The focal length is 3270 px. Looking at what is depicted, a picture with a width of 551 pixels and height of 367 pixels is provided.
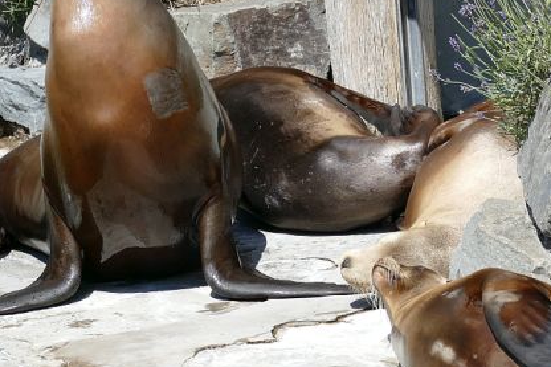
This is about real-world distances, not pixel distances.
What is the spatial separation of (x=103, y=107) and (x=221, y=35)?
12.1 ft

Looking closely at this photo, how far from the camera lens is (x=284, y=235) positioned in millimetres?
13957

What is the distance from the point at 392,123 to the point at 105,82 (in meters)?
2.68

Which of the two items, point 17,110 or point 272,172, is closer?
point 272,172

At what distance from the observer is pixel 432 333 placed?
30.9 ft

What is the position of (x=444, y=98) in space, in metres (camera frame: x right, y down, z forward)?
(0.90, -0.45, 17.39)

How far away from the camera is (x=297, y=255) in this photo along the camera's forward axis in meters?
13.3

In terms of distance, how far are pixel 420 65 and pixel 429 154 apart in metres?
3.26

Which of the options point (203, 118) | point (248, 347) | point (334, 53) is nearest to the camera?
point (248, 347)

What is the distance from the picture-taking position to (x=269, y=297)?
11.8 metres

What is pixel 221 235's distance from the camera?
12345 millimetres

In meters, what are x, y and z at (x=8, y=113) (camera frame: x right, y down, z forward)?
(-1.39, -0.36, 17.04)

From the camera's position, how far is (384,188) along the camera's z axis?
44.6 ft

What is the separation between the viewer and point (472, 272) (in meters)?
10.9

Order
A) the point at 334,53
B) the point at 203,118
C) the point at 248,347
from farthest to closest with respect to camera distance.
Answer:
1. the point at 334,53
2. the point at 203,118
3. the point at 248,347

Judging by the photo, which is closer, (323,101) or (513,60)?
(513,60)

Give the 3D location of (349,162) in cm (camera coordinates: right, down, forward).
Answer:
(31, -9, 1368)

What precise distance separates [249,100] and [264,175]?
0.58m

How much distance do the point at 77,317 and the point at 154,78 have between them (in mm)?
1032

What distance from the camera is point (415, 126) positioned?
14247 millimetres

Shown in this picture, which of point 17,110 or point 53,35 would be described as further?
point 17,110

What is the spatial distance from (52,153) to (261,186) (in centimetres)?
157

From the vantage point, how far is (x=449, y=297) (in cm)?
960
